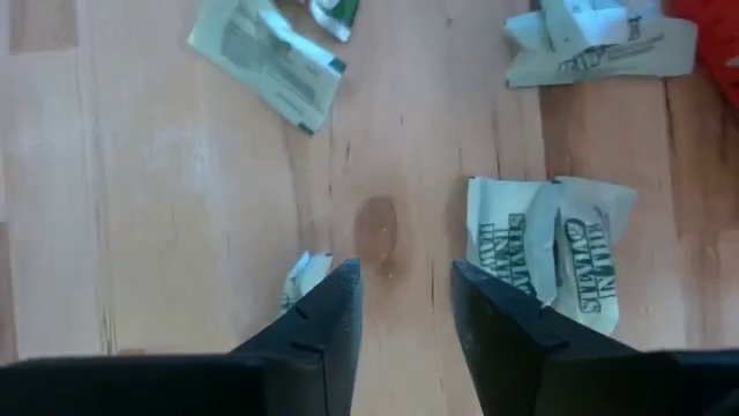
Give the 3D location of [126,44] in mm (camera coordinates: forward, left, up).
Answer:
(153, 103, 68)

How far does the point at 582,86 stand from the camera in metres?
0.138

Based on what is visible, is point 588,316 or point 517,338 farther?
point 588,316

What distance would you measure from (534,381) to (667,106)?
12.8cm

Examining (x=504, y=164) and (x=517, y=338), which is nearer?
(x=517, y=338)

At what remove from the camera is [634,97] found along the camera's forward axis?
13.7cm

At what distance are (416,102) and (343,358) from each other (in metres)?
0.101

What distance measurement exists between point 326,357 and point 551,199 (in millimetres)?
108

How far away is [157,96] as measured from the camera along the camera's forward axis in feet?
0.499

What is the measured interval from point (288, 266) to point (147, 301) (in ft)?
0.199

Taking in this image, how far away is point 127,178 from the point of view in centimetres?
15.3

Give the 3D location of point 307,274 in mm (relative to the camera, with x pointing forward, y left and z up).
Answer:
(137, 24, -24)

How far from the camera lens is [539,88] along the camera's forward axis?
0.458 ft

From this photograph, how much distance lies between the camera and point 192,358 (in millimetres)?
36

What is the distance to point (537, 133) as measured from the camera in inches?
5.50

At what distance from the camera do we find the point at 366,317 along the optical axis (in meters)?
0.144
